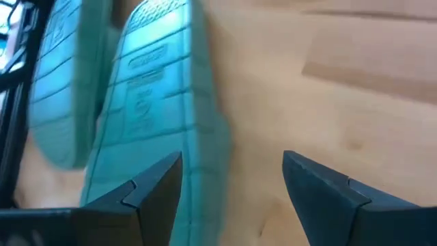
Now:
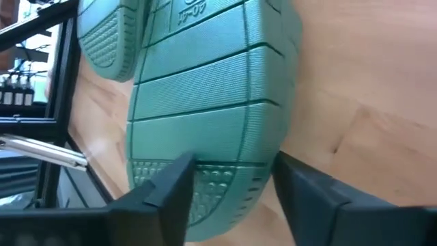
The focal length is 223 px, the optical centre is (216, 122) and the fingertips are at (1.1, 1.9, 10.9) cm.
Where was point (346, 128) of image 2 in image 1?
[267, 212]
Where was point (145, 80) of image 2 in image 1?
[98, 177]
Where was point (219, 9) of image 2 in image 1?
[164, 132]
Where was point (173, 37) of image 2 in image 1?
[123, 145]
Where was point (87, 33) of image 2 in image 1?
[39, 124]
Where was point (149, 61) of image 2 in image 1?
[101, 160]
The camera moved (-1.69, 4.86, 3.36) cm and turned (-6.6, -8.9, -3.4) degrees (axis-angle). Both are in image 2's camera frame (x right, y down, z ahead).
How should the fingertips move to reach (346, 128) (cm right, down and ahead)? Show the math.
In image 1: (267, 212)
Lens distortion: small
Corrected for the turn = (267, 212) rotated by (6.6, 8.9, 3.4) degrees = (297, 191)
Parallax in y = 191 − 128 = 63 px
Pixels from centre = 191 − 122 = 69 px
Depth = (focal length × move down − pixels from centre × move ahead) ÷ parallax = (223 × 4.86 − 69 × 3.36) ÷ 63 = (1083.78 − 231.84) ÷ 63 = 851.94 ÷ 63 = 13.5 cm
Right of the camera = (x − centre x) × depth ÷ focal length = (346 − 216) × 13.5 ÷ 223 = 7.9 cm
Down from the camera = (y − centre y) × depth ÷ focal length = (128 − 122) × 13.5 ÷ 223 = 0.4 cm
Offset = (right, down, depth) − fingertips = (7.9, 0.4, 13.5) − (1.1, 1.9, 10.9) = (6.8, -1.5, 2.6) cm
Between the fingers? no
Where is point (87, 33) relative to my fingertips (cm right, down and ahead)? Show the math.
In image 1: (39, 124)
Lens distortion: small
Corrected for the turn = (39, 124) rotated by (6.6, 8.9, 3.4) degrees = (89, 91)
Parallax in y = 91 − 33 = 58 px
Pixels from centre = 91 − 122 = -31 px
Depth = (focal length × move down − pixels from centre × move ahead) ÷ parallax = (223 × 4.86 − (-31) × 3.36) ÷ 58 = (1083.78 − (-104.16)) ÷ 58 = 1187.94 ÷ 58 = 20.5 cm
Right of the camera ≈ -12.1 cm
Down from the camera ≈ -8.2 cm
Offset = (right, down, depth) − fingertips = (-12.1, -8.2, 20.5) − (1.1, 1.9, 10.9) = (-13.2, -10.1, 9.6) cm
Between the fingers? no
